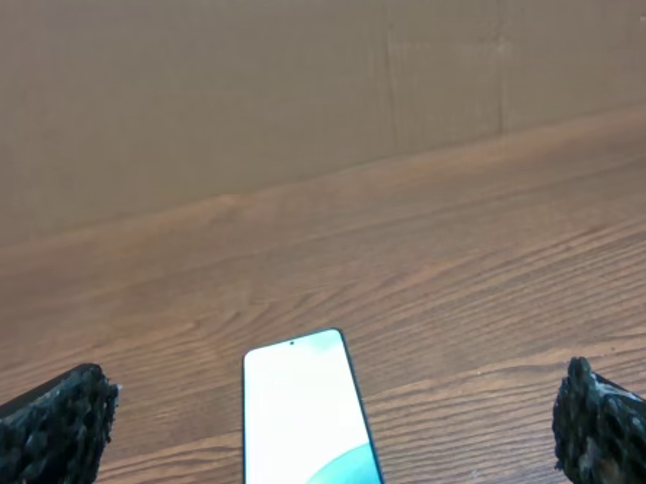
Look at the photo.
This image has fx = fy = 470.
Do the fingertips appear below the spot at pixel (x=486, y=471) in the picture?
No.
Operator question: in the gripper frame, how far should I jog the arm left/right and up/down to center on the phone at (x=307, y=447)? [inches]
The gripper should go 0.7 inches to the left and 6.3 inches down.
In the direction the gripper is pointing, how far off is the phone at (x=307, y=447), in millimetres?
113 millimetres.
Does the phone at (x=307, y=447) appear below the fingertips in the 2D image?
Yes.
